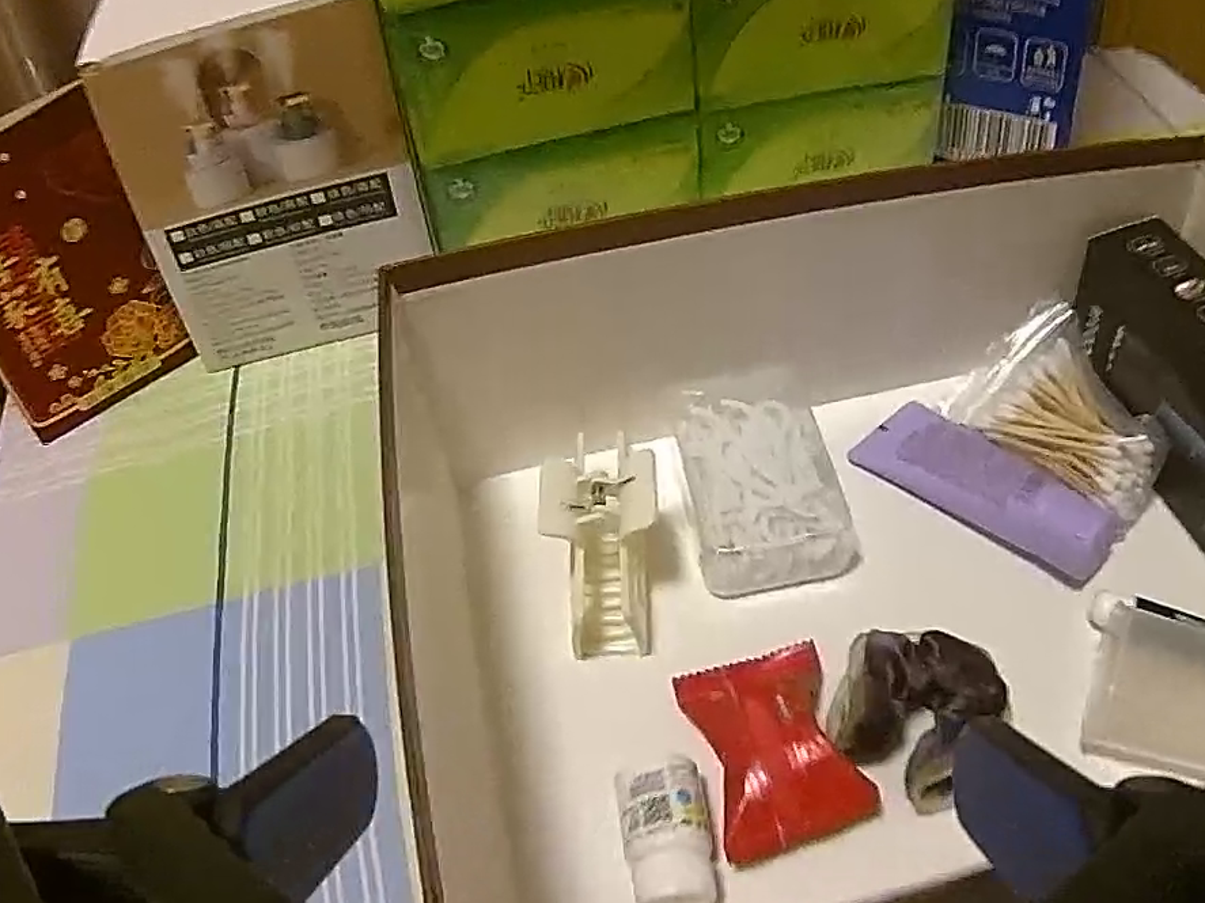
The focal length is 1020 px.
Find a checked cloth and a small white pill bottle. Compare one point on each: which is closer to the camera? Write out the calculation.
Checked cloth: at (143, 573), depth: about 40.5 cm
Small white pill bottle: at (664, 834), depth: about 29.7 cm
Depths: 29.7 < 40.5
Closer: small white pill bottle
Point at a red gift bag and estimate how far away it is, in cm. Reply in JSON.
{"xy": [34, 274], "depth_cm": 39.5}
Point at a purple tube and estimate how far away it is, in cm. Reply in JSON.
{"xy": [984, 489], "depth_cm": 38.0}
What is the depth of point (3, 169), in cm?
35.4
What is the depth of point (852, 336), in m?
0.409
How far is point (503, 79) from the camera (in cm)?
41.5
